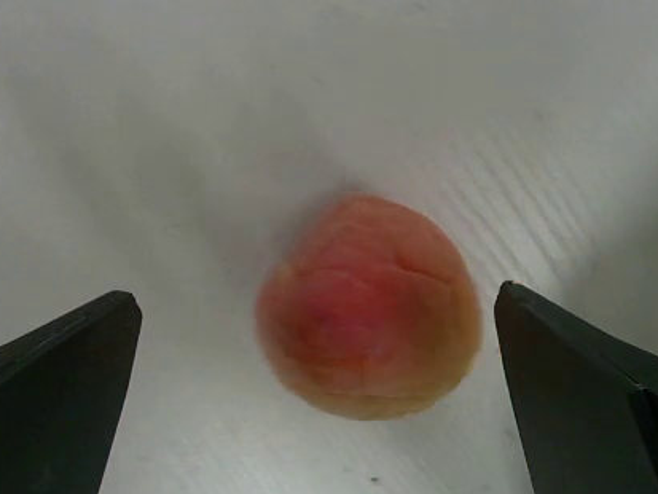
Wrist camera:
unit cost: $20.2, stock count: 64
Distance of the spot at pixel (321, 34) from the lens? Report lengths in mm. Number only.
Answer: 207
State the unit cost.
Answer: The unit cost is $20.2.
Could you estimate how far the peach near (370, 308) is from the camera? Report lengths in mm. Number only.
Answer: 175
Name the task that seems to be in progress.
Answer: Picking up a round fruit
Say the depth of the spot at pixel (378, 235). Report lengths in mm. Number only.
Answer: 184
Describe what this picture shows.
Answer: A round, reddish-orange fruit that looks like a peach sits on a pale surface between two dark gripper fingers.
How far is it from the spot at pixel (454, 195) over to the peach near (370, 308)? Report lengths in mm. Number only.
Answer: 57
